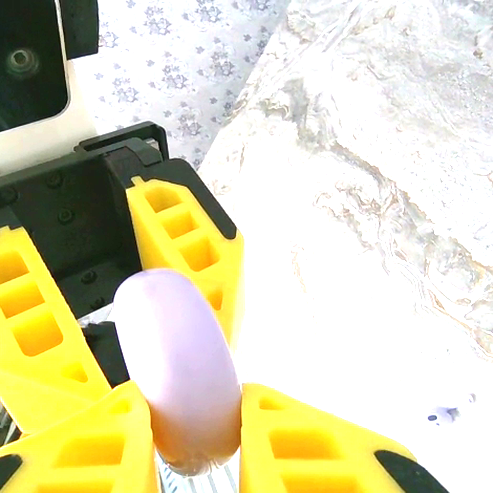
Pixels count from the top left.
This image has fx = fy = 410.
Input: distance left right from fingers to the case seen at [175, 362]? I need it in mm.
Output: 4 millimeters to the left
